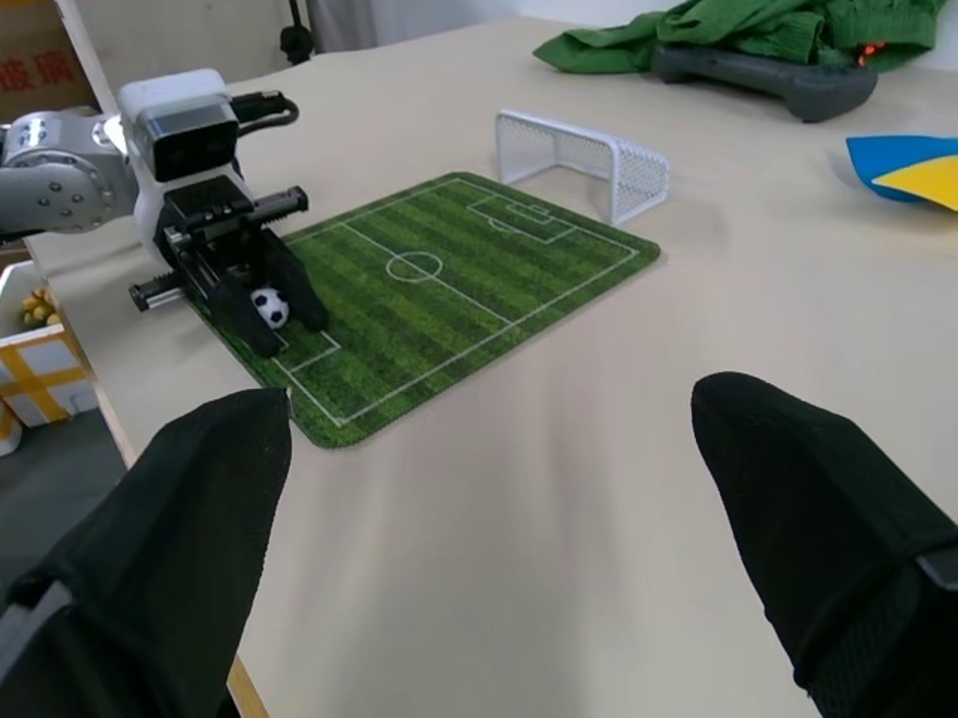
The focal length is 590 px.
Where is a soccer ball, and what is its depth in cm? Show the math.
Position in the image: (271, 305)
Opposite edges: (261, 289), (283, 323)
Size in the image = √((283 − 261)² + (323 − 289)²) = 40 px
Real size ≈ 2.1 cm
Distance = focal length × real size ÷ size in the image = 590 × 2.1 ÷ 40 = 31.0 cm
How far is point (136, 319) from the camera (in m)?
0.338
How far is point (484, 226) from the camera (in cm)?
39.2
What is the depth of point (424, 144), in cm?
52.8
